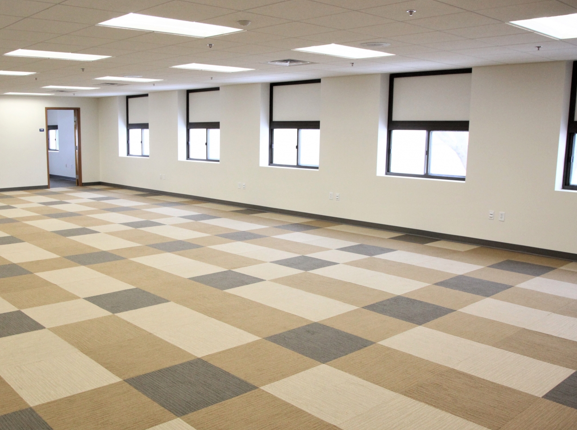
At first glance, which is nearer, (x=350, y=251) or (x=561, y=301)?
(x=561, y=301)

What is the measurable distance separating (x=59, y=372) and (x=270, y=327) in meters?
1.77

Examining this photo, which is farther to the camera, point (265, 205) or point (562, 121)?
point (265, 205)

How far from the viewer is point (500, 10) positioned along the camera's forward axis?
14.5 feet

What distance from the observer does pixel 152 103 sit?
14.7 m

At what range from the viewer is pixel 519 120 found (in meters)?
7.63

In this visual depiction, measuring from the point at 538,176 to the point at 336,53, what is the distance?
3.49 m

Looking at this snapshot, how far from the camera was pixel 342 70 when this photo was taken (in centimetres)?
897

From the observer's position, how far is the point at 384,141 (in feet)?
31.4

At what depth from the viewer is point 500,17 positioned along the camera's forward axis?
466cm

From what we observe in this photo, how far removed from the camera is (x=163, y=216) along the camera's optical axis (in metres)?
11.0

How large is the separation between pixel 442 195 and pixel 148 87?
8.12 meters

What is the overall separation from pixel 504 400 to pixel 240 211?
880 cm

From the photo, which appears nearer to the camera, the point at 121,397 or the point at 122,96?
the point at 121,397

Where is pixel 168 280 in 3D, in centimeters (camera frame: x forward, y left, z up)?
(622, 144, -78)

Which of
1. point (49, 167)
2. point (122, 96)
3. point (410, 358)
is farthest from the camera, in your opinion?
point (49, 167)

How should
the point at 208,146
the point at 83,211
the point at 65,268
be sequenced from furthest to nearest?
the point at 208,146, the point at 83,211, the point at 65,268

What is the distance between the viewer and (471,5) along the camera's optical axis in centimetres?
429

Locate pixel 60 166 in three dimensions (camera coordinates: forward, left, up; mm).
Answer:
(19551, 8545, 1822)

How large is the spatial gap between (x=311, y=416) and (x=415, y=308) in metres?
2.37

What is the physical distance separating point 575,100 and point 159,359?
6.65m

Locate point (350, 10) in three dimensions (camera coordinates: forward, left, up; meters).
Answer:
(4.61, -0.57, 1.84)

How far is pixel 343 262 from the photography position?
282 inches
